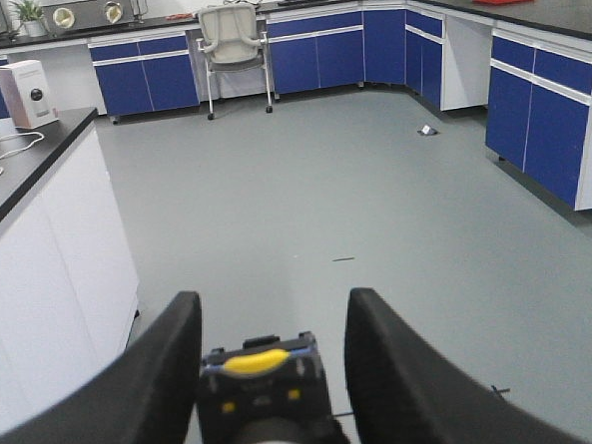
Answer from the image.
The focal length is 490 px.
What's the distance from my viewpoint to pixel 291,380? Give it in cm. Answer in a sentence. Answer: By my estimate, pixel 291,380 is 10.5 centimeters from the camera.
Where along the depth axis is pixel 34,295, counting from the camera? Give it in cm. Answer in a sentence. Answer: The depth of pixel 34,295 is 107.0 centimeters.
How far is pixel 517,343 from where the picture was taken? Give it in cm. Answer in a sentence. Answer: The camera is separated from pixel 517,343 by 153.5 centimeters.
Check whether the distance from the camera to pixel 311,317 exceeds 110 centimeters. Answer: yes
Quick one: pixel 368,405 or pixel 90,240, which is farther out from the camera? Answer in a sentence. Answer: Of the two, pixel 90,240 and pixel 368,405, the farther is pixel 90,240.
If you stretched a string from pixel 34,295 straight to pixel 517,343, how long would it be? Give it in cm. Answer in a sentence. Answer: Measured point to point, pixel 34,295 and pixel 517,343 are 133.2 centimeters apart.
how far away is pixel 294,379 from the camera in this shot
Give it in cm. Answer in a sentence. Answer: In camera coordinates, pixel 294,379 has a depth of 10.5 centimeters.
